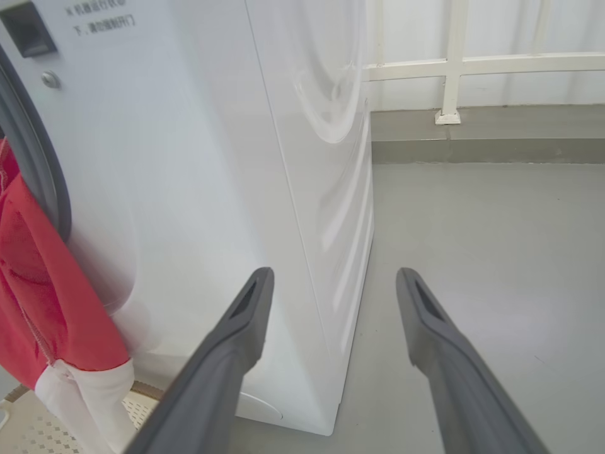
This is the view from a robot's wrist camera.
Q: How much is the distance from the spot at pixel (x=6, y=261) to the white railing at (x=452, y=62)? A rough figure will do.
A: A string stretched from the spot at pixel (x=6, y=261) to the white railing at (x=452, y=62) would measure 44 in.
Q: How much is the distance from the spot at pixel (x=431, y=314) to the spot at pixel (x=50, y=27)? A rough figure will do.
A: A string stretched from the spot at pixel (x=431, y=314) to the spot at pixel (x=50, y=27) would measure 8 in.
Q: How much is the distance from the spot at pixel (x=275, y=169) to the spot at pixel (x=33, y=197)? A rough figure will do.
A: A string stretched from the spot at pixel (x=275, y=169) to the spot at pixel (x=33, y=197) would measure 8 in.
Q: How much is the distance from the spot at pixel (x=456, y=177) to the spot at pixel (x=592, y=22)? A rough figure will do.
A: A string stretched from the spot at pixel (x=456, y=177) to the spot at pixel (x=592, y=22) would measure 24 in.
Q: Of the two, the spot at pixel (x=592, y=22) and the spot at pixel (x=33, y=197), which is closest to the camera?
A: Depth-wise, of the spot at pixel (x=592, y=22) and the spot at pixel (x=33, y=197), the nearer is the spot at pixel (x=33, y=197).
